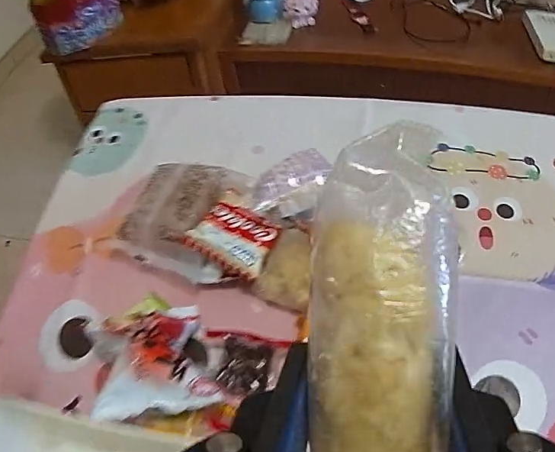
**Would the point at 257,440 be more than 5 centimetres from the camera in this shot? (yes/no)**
Yes

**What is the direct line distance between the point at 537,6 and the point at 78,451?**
The distance of the point at 537,6 from the point at 78,451 is about 155.2 centimetres.

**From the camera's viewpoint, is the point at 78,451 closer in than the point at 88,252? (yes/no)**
Yes

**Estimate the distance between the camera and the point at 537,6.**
The depth of the point at 537,6 is 117.8 centimetres.

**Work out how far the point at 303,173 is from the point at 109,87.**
The Euclidean distance from the point at 303,173 to the point at 109,87 measures 99.1 centimetres.

